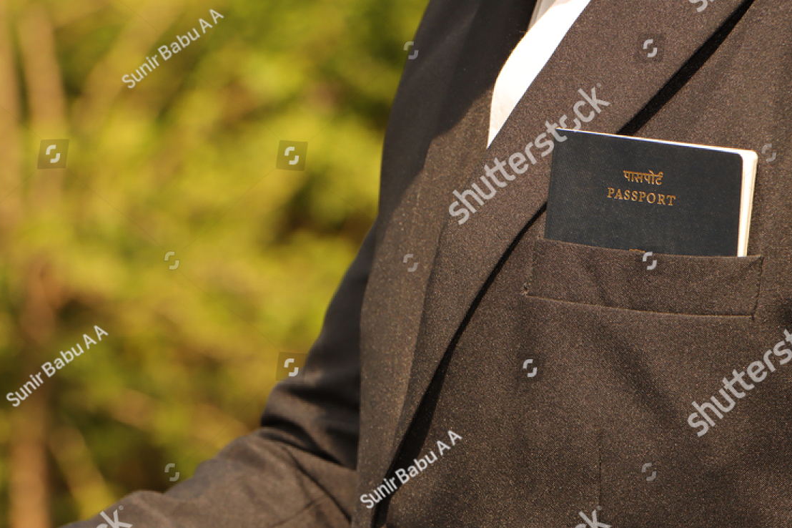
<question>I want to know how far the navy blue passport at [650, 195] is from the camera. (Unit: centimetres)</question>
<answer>That's 58.4 centimetres.</answer>
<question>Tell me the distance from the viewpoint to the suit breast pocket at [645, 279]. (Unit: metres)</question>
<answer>That's 0.580 metres.</answer>
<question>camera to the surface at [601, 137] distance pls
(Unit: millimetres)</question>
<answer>The surface at [601, 137] sits about 590 millimetres away.</answer>
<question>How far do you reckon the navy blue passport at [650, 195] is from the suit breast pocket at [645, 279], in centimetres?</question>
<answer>Around 3.7 centimetres.</answer>
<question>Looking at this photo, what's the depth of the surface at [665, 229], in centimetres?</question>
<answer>About 58.3 centimetres from the camera.</answer>
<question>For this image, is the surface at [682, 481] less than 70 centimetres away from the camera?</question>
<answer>yes</answer>
